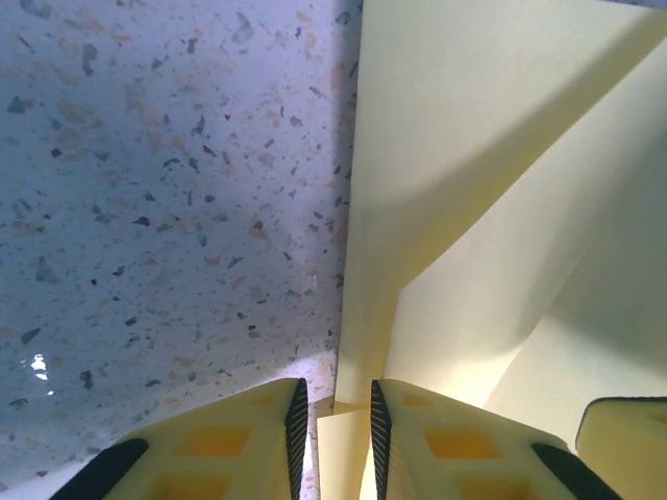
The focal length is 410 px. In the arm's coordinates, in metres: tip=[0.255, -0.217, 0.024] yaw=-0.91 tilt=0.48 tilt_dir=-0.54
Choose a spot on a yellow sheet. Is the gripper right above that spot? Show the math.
Yellow sheet: pixel (480, 91)
Going straight down, the gripper lands at: (314, 364)
Gap right in the picture ≈ 0.036 m
Gap up in the picture ≈ 0.068 m
Picture right, in the arm's axes = (cos(yaw), sin(yaw)) = (cos(-0.91), sin(-0.91)) = (0.614, -0.790)
Picture up, in the arm's axes = (-sin(yaw), cos(yaw)) = (0.790, 0.614)
Move = gap right * picture right + gap up * picture up = 0.036 * (0.614, -0.790) + 0.068 * (0.790, 0.614) = (0.076, 0.013) m
New position = tip + move = (0.255, -0.217) + (0.076, 0.013) = (0.331, -0.204) m
Distance to move = sqrt(0.076^2 + 0.013^2) = 0.077 m
Lined up (within 0.02 m)? 0.077 >= 0.02, so no
